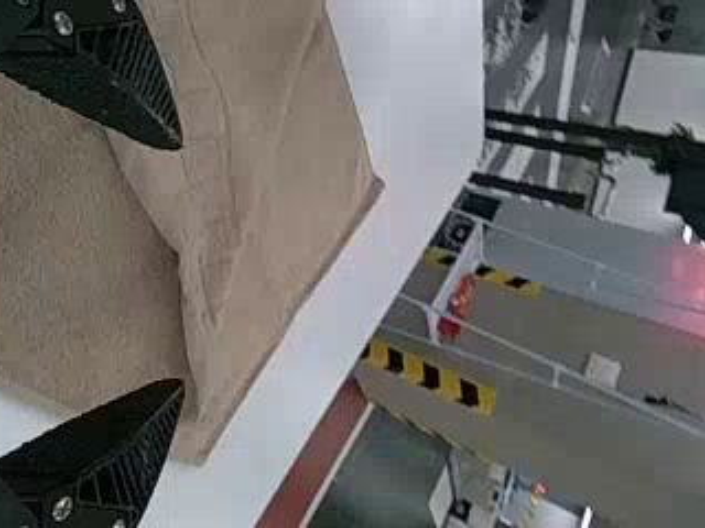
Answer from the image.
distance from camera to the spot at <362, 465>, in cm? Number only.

341.0

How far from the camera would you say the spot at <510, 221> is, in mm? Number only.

2666

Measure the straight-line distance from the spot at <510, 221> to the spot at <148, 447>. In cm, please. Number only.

269.5

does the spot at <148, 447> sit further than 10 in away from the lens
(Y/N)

N.

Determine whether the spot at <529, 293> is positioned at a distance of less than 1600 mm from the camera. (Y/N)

N.

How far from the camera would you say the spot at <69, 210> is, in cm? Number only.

25.0

